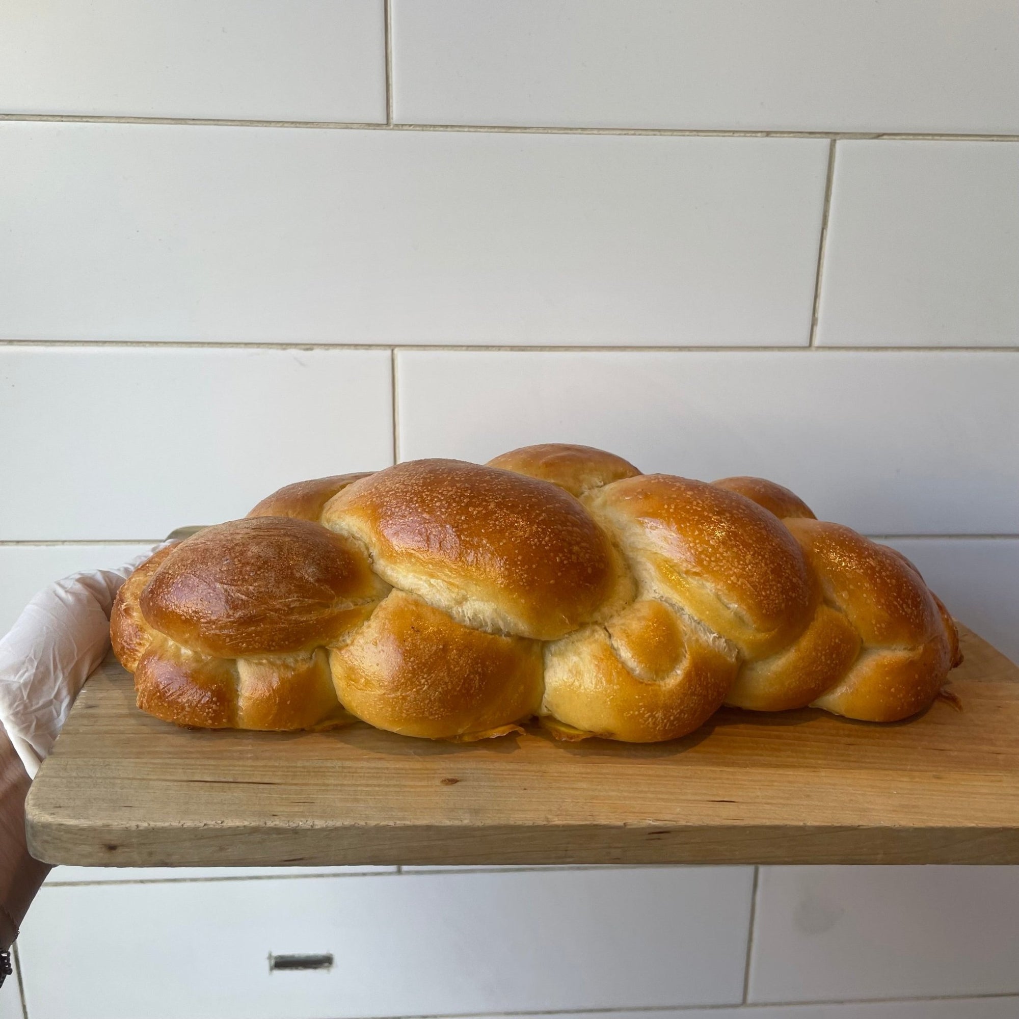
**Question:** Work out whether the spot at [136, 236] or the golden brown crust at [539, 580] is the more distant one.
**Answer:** spot at [136, 236]

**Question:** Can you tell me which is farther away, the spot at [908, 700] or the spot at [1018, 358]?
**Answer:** spot at [1018, 358]

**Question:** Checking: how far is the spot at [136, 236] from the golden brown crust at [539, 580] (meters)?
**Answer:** 0.304

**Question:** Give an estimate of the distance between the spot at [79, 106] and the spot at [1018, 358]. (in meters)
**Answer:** 0.527

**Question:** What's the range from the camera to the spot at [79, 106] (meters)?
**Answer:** 0.597

